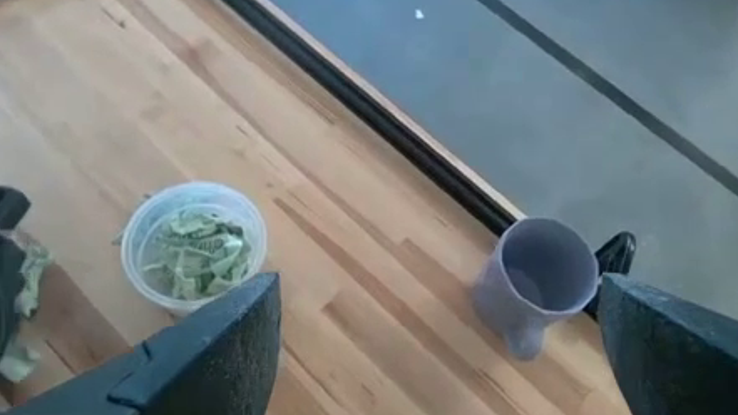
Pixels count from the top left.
Given the gripper's current pointing direction, how far ahead of the fingertips is the purple cup? Give it in mm. Digits only.
Answer:
349
Left or right of the claw is the purple cup?
Answer:
right
